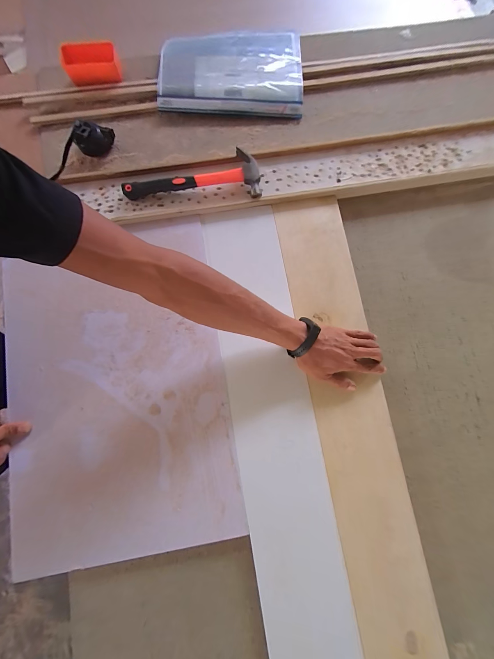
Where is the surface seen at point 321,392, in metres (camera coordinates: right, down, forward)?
(0.131, 0.113, 0.453)

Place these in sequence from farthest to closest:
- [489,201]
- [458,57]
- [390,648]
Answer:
1. [458,57]
2. [489,201]
3. [390,648]

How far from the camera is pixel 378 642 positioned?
0.39 meters

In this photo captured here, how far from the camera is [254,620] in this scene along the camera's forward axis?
0.41 meters

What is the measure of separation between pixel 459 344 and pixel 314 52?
0.73 m

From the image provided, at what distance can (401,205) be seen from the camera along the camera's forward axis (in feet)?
1.77

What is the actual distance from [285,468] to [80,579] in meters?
0.37

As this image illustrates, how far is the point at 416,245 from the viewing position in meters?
0.53

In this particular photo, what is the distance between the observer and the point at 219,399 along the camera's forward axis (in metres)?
0.45

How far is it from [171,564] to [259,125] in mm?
866

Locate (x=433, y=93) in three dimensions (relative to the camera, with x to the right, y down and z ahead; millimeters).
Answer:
(438, -554, 600)

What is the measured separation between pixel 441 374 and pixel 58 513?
0.72 m

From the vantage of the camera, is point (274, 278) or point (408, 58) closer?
point (274, 278)

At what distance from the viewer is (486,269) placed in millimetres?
534

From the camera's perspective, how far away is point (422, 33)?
2.081 feet

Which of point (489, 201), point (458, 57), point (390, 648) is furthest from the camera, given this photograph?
point (458, 57)

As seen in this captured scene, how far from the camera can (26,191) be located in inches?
8.30

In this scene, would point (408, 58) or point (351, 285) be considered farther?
point (408, 58)

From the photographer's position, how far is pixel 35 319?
0.46m

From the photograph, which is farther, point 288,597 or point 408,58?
point 408,58

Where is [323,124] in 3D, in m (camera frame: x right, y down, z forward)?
(0.172, -0.461, 0.576)

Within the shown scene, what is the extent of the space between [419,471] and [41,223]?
643 millimetres

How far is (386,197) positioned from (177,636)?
87.6 cm
